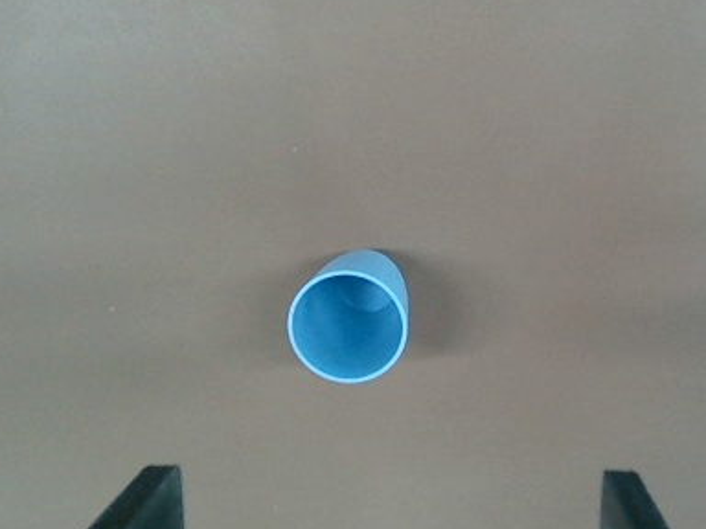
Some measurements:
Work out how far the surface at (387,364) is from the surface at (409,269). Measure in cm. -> 11.8 cm
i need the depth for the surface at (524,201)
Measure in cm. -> 53.8 cm
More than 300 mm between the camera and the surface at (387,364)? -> yes
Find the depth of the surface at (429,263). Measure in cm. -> 56.3 cm
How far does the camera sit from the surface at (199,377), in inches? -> 24.4 in
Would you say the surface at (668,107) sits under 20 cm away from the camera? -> no
